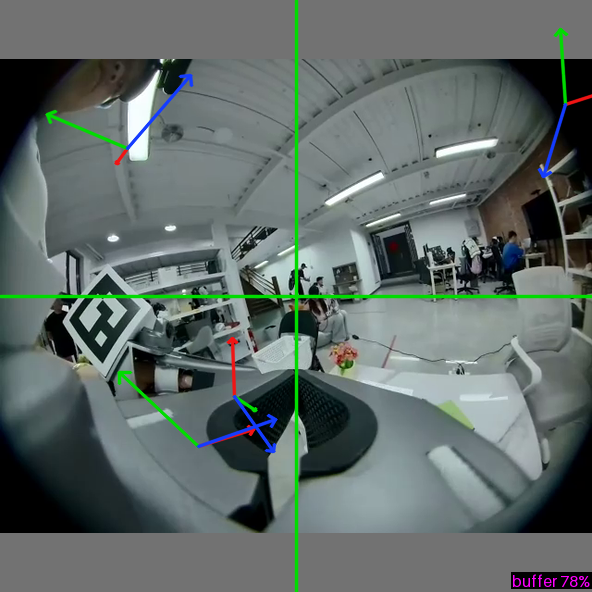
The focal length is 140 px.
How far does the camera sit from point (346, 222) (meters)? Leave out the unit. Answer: 4.11
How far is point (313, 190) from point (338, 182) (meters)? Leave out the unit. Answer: 0.55
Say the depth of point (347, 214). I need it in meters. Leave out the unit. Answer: 3.94
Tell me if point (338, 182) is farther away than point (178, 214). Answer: yes
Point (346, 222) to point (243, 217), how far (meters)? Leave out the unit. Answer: 3.23
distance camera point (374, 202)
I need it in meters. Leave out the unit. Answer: 3.27
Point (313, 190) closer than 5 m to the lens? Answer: yes
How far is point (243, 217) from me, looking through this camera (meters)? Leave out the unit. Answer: 2.67
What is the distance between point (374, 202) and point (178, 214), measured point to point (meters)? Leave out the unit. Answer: 4.78
